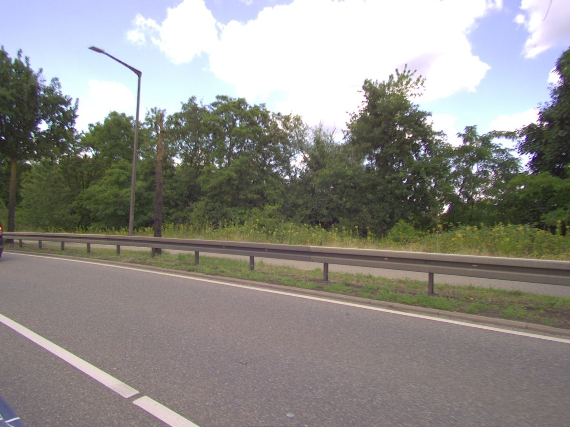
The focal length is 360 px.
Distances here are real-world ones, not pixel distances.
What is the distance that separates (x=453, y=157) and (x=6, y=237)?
20283mm

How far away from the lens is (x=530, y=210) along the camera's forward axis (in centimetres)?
1768

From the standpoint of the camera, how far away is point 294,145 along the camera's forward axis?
105ft

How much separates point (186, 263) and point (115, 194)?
19702mm

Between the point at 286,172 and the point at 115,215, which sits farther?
the point at 286,172

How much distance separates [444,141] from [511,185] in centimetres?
606

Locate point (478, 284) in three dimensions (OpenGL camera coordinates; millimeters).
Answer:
(3980, -1433, -7560)

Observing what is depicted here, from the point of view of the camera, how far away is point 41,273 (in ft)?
29.9

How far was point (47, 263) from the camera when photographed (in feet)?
36.2

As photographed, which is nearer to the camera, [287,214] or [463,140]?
[463,140]

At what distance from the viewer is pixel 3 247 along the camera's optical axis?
10.1 m

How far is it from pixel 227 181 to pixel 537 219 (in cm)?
1886

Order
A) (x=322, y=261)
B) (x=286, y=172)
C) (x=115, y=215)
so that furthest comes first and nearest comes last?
(x=286, y=172), (x=115, y=215), (x=322, y=261)

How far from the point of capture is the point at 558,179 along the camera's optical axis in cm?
1482

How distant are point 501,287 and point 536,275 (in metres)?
2.51

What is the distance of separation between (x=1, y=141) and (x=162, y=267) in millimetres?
14379

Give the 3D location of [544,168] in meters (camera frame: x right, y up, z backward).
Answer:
(12.91, 2.18, -18.50)

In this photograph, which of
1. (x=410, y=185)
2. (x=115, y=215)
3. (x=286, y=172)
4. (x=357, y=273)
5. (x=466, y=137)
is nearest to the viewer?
(x=357, y=273)

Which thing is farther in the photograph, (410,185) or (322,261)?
(410,185)

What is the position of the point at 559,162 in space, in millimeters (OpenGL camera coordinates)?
(12731, 2293, -17275)

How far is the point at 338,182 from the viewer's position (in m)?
20.9

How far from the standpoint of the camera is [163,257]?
11539mm

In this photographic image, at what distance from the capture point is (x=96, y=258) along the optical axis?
11.6 metres
